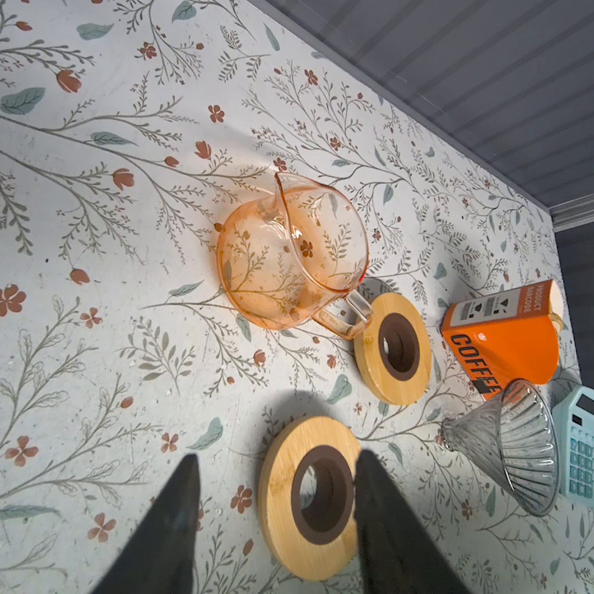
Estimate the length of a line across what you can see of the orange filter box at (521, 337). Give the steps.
Real size ≈ 11.2 cm
Opposite edges: (456, 354), (561, 328)
Size in the image = √((561 - 456)² + (354 - 328)²) = 108 px
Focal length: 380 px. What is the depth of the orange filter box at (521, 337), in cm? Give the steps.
Distance = focal length · real size / size in the image = 380 · 11.2 / 108 = 39.4 cm
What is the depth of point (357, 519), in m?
0.09
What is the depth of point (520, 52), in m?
0.48
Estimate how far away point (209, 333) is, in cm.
28.7
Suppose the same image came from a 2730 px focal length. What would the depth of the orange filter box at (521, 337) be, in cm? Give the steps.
Distance = focal length · real size / size in the image = 2730 · 11.2 / 108 = 283.1 cm
